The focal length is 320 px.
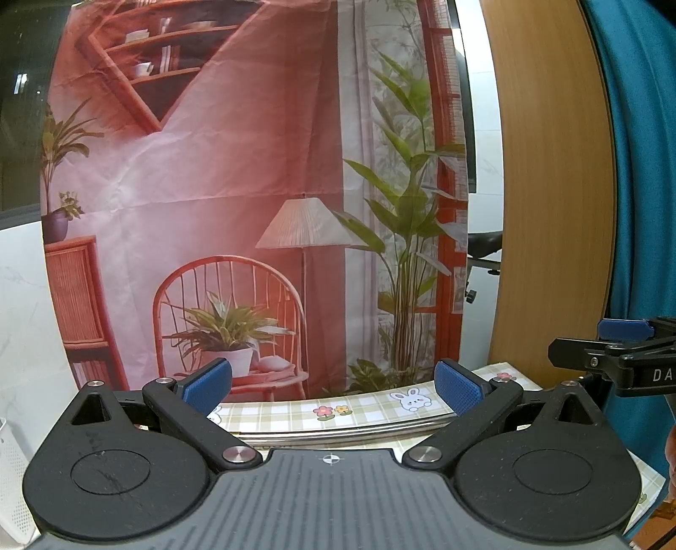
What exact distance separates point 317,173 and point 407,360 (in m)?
0.602

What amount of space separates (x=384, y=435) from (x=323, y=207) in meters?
0.542

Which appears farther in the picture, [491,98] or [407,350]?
[491,98]

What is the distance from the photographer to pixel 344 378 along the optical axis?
0.907 metres

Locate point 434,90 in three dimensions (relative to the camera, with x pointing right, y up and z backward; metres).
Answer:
(0.300, 0.569, -0.759)

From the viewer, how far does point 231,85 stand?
649mm

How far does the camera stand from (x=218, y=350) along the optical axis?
2.622ft

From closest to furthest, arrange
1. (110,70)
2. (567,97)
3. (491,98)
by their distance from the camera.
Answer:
(567,97), (110,70), (491,98)

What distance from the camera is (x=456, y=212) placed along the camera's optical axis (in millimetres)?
862

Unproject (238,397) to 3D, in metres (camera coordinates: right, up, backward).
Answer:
(-0.264, -0.320, -0.837)

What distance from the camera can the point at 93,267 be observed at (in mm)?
664

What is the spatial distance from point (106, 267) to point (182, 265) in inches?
8.82

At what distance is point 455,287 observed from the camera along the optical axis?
917 mm

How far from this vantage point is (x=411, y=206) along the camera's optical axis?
0.828m

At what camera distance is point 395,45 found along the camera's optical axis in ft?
2.303

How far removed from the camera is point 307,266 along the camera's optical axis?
2.630 ft

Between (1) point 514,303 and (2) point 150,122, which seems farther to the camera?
(1) point 514,303

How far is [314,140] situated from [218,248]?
35.9cm

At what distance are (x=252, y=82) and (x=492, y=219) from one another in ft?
3.484

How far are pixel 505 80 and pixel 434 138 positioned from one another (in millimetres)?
282

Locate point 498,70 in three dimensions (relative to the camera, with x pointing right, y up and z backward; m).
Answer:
(0.451, 0.582, -0.613)

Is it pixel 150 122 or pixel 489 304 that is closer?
pixel 150 122

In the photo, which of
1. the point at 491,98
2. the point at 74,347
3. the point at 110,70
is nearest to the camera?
the point at 110,70
